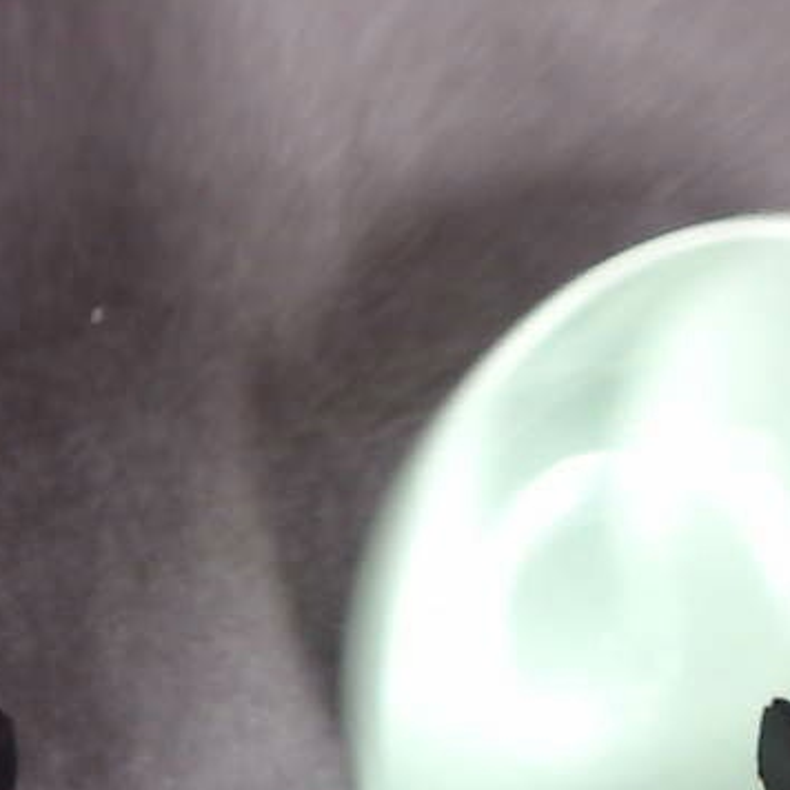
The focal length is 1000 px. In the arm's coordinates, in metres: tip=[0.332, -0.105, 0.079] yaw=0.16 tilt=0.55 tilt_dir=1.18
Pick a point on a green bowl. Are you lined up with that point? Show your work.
Green bowl: pixel (766, 462)
Where the gripper would land: (298, 691)
Error right in the picture: about 0.090 m
Error up in the picture: about 0.042 m
Picture right, in the arm's axes = (cos(yaw), sin(yaw)) = (cos(0.16), sin(0.16)) = (0.987, 0.159)
Picture up, in the arm's axes = (-sin(yaw), cos(yaw)) = (-0.159, 0.987)
Move = error right * picture right + error up * picture up = 0.090 * (0.987, 0.159) + 0.042 * (-0.159, 0.987) = (0.082, 0.056) m
New position = tip + move = (0.332, -0.105) + (0.082, 0.056) = (0.414, -0.049) m
Distance to move = sqrt(0.082^2 + 0.056^2) = 0.099 m
Lined up (within 0.02 m)? 0.099 >= 0.02, so no
